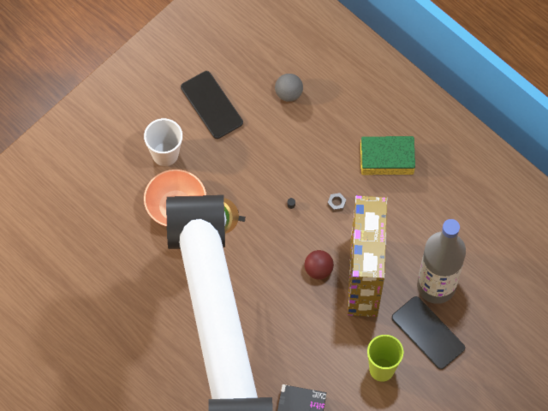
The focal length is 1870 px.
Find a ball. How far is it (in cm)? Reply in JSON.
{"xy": [288, 87], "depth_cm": 372.6}
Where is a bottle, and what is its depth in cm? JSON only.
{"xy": [442, 264], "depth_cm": 342.9}
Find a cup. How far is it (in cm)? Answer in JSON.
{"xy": [163, 140], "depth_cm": 372.5}
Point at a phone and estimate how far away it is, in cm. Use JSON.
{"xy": [211, 104], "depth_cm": 376.1}
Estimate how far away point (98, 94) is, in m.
3.777
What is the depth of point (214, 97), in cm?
376.7
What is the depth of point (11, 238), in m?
3.655
